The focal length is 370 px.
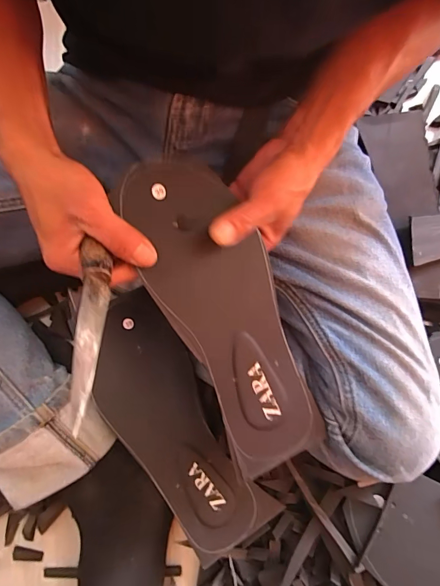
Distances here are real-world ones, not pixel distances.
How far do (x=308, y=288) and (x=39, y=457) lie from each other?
0.290m

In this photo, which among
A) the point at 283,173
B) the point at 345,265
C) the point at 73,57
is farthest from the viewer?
the point at 73,57

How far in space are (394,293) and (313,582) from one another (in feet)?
0.924

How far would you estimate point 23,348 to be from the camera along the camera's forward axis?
367mm

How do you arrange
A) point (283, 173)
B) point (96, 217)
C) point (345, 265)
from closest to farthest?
point (96, 217)
point (283, 173)
point (345, 265)

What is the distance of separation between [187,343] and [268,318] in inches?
2.71

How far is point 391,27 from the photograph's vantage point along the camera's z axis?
11.52 inches

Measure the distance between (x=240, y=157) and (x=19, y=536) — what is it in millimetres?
451

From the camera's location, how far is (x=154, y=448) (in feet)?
1.138

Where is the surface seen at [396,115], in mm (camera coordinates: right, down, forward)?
(240, -242, 515)

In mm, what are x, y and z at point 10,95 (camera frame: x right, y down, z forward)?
(-153, -144, 276)

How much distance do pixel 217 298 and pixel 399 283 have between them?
0.553 feet

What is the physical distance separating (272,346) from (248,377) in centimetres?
3.2

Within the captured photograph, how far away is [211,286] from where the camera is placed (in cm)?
30.4

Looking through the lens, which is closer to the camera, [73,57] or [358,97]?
[358,97]

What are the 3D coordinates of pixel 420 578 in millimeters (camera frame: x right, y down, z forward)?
(169, 241, 307)

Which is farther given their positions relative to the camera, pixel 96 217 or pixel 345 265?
pixel 345 265

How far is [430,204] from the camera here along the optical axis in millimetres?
448

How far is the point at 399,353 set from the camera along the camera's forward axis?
299 mm

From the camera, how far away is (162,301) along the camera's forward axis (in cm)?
29.3

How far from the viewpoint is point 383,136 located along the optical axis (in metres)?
0.500

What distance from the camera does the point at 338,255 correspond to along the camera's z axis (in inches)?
13.31

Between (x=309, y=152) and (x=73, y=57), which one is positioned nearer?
(x=309, y=152)
